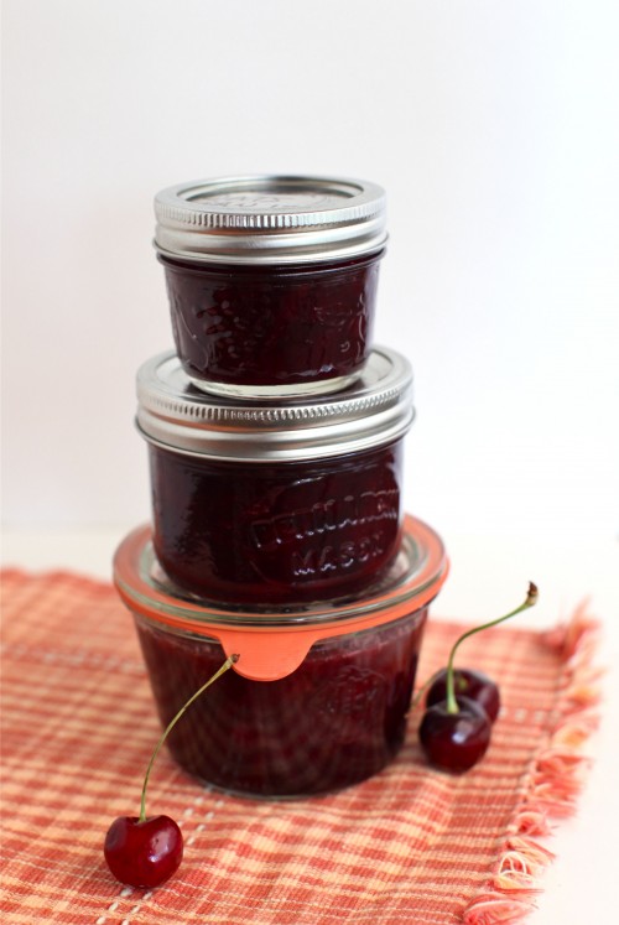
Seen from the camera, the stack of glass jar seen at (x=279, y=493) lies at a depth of 56 centimeters.
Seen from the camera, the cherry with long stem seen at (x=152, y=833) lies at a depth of 55 centimeters.
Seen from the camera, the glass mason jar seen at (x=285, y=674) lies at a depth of 57 centimeters.
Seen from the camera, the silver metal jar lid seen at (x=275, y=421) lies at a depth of 56 centimeters.
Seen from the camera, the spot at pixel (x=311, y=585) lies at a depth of 58 centimeters.
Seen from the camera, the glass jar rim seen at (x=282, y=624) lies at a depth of 57 centimeters.
